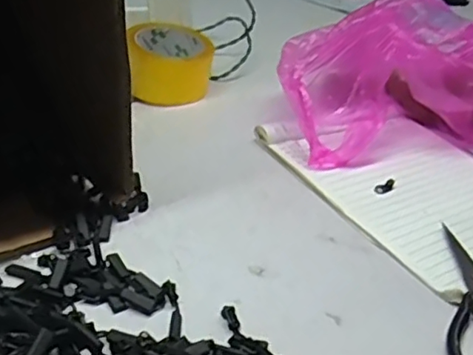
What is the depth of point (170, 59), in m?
0.649
